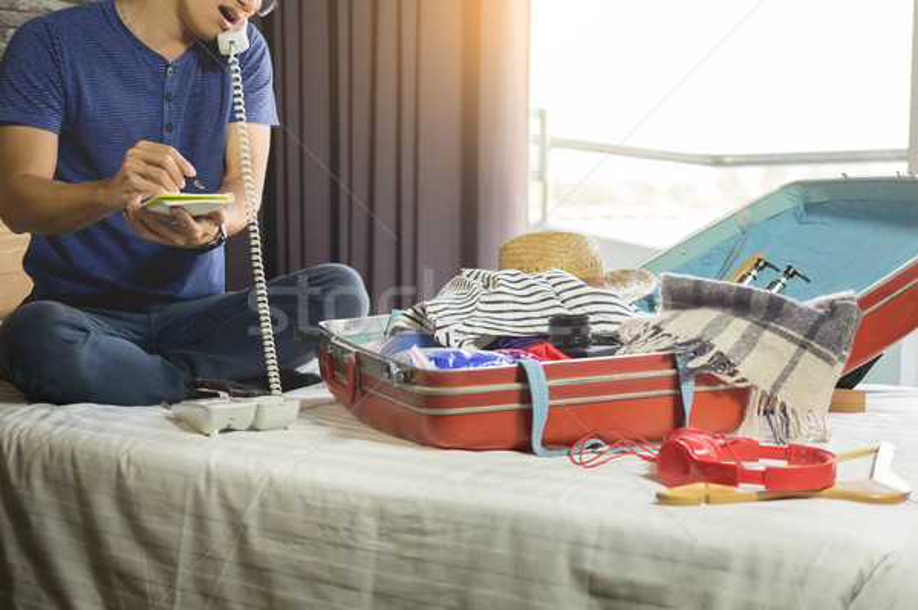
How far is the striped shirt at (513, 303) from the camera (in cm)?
124.0
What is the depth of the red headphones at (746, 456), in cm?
82.1
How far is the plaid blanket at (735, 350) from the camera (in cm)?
99.7
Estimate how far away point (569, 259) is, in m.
1.668
